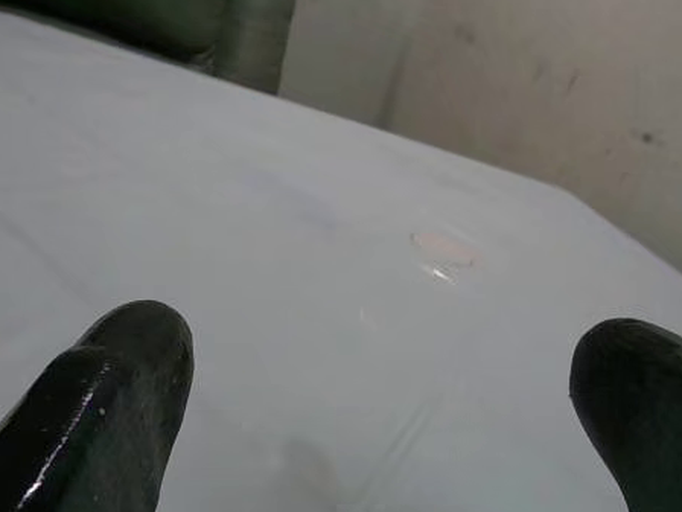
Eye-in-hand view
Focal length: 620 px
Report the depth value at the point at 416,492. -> Around 203 millimetres.
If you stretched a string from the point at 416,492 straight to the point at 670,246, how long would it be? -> Approximately 805 millimetres.
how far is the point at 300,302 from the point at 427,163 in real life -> Roughly 498 millimetres in a straight line.
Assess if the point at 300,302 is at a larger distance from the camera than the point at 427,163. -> No
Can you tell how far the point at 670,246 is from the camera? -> The point at 670,246 sits about 869 millimetres away.
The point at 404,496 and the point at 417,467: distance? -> It's about 17 millimetres.
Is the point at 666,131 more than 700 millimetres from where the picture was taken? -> Yes
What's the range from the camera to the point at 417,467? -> 216 millimetres, roughly.
